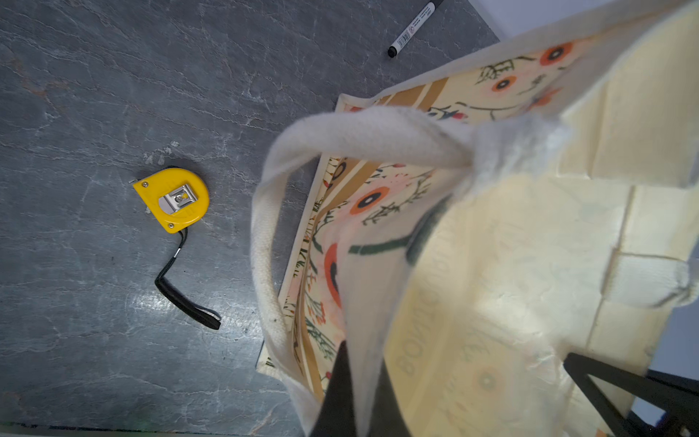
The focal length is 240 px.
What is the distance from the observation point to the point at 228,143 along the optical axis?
288mm

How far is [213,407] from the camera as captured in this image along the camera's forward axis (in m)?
0.312

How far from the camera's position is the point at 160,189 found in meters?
0.248

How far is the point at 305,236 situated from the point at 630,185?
1.020 ft

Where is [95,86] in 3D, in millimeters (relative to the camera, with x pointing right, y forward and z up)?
(-250, 237, 117)

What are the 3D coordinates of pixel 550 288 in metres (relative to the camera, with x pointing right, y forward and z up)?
(0.177, 0.220, -0.061)

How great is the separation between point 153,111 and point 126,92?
0.084 feet

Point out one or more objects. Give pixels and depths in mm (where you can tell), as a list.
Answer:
- white rope handle (264, 241)
- yellow tape measure (172, 199): 252 mm
- marker (414, 24): 360 mm

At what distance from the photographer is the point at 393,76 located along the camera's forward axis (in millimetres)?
367

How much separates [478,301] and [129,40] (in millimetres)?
420

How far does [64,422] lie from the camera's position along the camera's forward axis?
10.03 inches

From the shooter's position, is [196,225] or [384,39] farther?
[384,39]

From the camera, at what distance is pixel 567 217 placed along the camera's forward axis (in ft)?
0.660

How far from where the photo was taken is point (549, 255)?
215 millimetres

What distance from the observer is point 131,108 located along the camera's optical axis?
0.818 feet

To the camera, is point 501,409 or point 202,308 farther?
point 202,308

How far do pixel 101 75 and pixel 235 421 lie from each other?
403mm

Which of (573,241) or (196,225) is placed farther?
(196,225)
